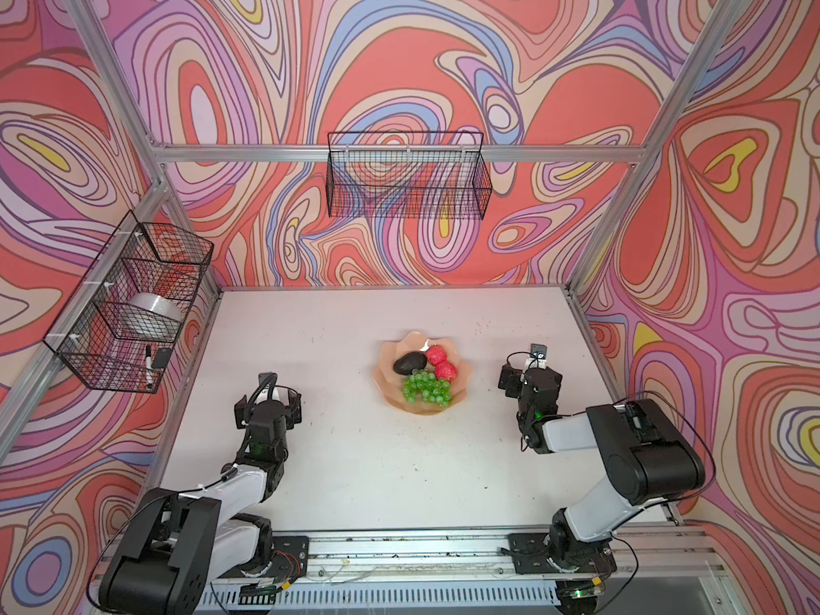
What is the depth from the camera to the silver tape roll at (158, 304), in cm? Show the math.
Edge pixels: (132, 295), (183, 312)
True size ≈ 10.6 cm
Size in pixels = sqrt((183 - 132)^2 + (312 - 295)^2) = 54 px
Focal length ≈ 380 px
Distance = focal length * true size / size in pixels = 380 * 10.6 / 54 = 74.6 cm
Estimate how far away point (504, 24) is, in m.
0.763
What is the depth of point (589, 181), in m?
1.013
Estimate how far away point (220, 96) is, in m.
0.844
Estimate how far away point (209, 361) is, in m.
1.095
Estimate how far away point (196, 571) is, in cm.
42.4
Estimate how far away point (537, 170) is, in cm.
99.2
